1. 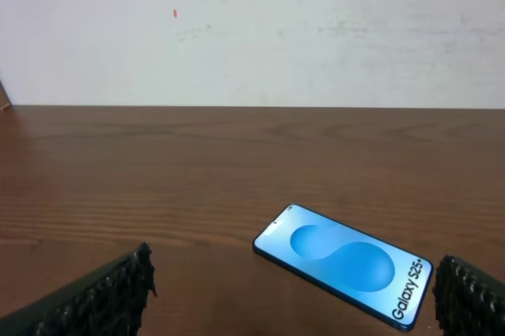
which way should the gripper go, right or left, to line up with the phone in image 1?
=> Right.
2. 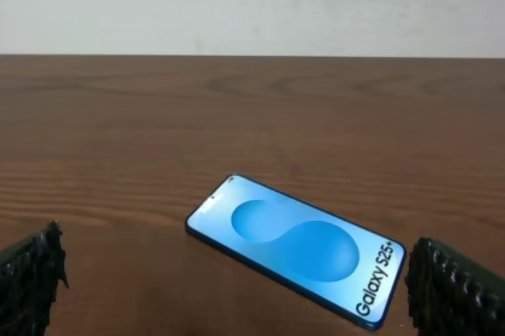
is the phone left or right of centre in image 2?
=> Right.
